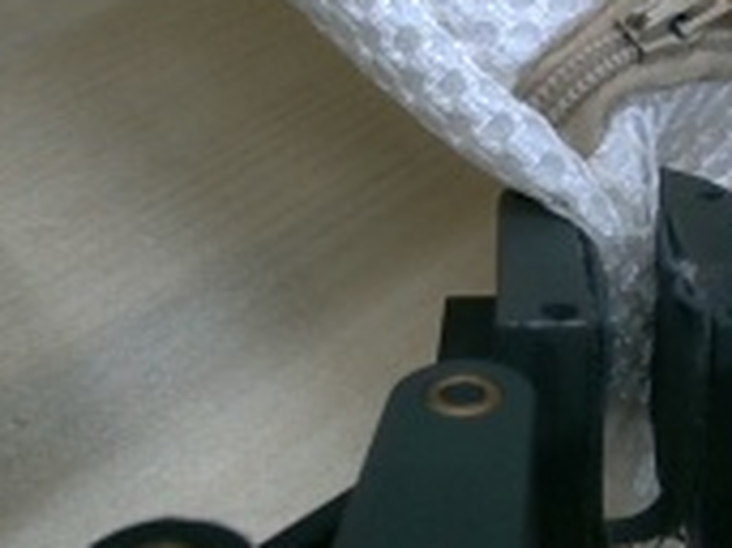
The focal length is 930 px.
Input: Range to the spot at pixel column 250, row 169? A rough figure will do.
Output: It's roughly 145 mm from the lens.
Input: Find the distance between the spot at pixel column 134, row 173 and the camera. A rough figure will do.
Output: Estimated at 143 mm.
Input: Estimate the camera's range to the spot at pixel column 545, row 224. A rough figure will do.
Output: About 86 mm.
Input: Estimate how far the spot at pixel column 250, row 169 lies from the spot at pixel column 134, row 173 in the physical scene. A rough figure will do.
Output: Roughly 16 mm in a straight line.
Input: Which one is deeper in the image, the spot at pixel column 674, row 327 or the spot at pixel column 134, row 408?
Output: The spot at pixel column 134, row 408.
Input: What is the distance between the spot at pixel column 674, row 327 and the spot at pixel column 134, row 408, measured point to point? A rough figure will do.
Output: approx 77 mm
